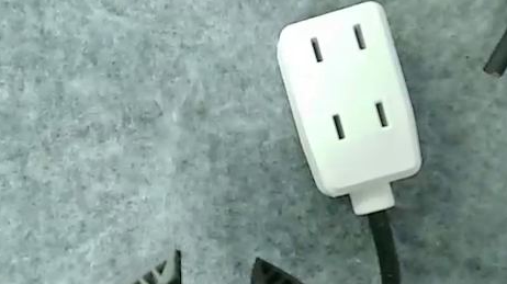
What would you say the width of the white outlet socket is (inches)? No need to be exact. ~1 inch
